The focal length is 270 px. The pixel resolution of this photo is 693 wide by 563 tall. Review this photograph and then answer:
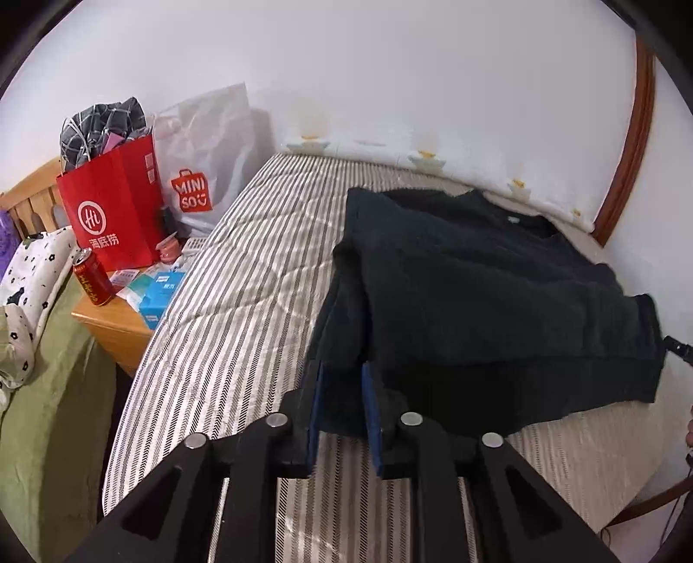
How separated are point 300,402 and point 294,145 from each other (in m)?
0.52

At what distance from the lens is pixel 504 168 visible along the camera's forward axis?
1.649 feet

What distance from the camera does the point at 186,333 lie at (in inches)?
7.79

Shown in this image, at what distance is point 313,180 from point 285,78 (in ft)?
0.89

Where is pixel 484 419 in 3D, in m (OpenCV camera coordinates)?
(0.085, 0.071, 0.135)

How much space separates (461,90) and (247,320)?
0.60 metres

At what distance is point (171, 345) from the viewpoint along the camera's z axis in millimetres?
187

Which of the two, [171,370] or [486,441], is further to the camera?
[171,370]

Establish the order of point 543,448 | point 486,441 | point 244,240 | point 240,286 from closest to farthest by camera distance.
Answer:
point 486,441 → point 543,448 → point 240,286 → point 244,240

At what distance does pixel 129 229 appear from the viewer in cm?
39.6

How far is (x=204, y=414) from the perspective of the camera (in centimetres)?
15.8

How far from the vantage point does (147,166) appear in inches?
14.97

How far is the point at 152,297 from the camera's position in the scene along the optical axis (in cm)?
34.9

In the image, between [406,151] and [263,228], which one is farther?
[406,151]

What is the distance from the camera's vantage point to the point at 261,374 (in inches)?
7.22

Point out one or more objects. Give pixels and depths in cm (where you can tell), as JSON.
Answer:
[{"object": "striped bed", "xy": [243, 282], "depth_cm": 24.2}, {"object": "red can", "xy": [93, 279]}, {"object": "red paper bag", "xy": [113, 212]}, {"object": "black sweatshirt", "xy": [476, 295]}, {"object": "wooden counter", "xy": [116, 328], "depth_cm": 37.4}]

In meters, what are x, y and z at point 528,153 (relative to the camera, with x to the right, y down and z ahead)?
(0.453, -0.367, 0.464)

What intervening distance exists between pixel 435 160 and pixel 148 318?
610mm
